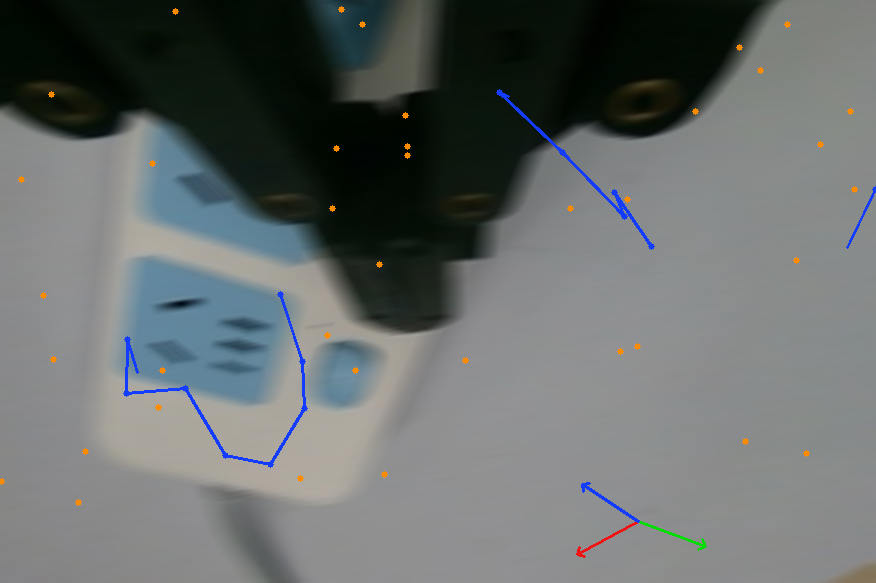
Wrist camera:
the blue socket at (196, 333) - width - 0.034 metres
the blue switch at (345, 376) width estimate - 0.012 metres
